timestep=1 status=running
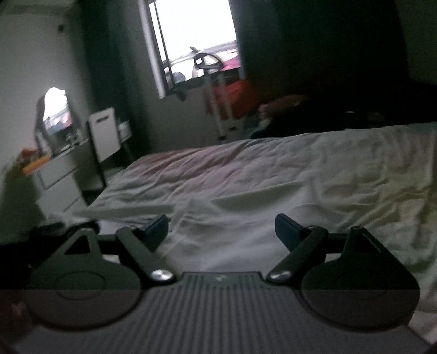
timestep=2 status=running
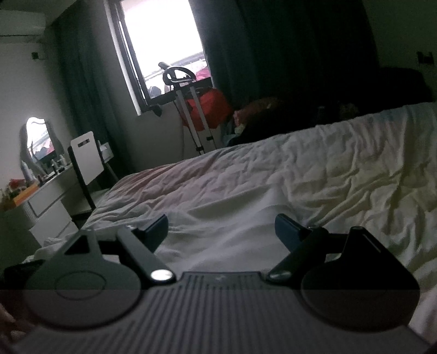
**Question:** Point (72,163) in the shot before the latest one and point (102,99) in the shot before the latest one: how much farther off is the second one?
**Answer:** About 2.3 ft

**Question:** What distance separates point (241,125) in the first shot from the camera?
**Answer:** About 4.6 ft

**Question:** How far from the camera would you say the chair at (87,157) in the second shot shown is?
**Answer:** About 4.3 ft

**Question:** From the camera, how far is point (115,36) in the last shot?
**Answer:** About 5.0 ft

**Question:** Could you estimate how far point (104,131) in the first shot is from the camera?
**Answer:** About 4.3 ft

